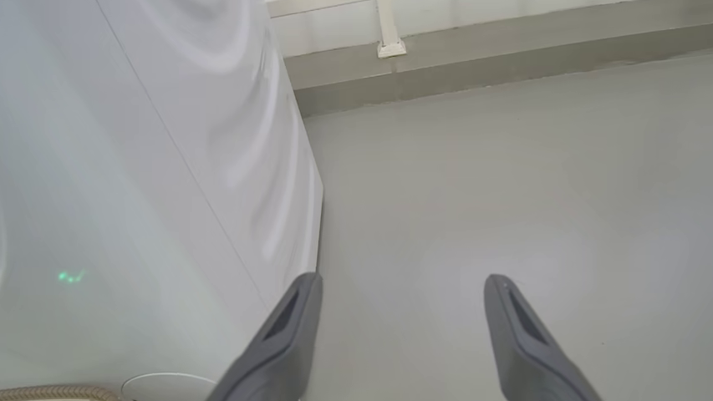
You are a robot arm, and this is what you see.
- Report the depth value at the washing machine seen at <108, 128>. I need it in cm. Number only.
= 25.1
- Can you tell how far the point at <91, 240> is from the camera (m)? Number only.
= 0.299
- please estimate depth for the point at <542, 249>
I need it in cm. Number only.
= 60.5
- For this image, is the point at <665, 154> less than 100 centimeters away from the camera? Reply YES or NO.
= YES
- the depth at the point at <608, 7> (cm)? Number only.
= 110.1
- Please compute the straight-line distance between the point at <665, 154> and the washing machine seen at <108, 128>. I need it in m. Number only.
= 0.838
